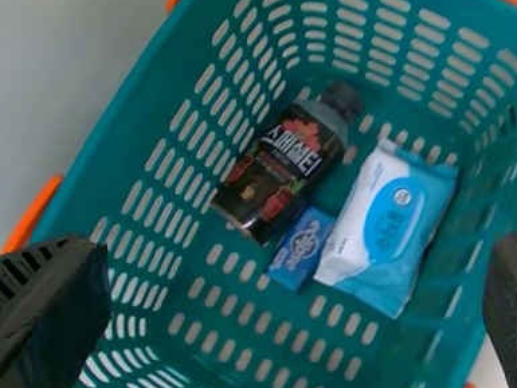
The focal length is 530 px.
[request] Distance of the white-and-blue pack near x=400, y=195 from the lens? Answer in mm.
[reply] Looks like 464 mm.
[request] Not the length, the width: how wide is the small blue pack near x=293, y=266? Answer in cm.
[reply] I'd estimate 3.6 cm.
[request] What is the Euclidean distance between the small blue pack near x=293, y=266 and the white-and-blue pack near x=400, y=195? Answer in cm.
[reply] Around 11.5 cm, point to point.
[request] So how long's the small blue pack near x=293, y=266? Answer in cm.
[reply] It's 7.5 cm long.
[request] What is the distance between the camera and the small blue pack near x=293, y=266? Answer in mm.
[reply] I'd say 473 mm.
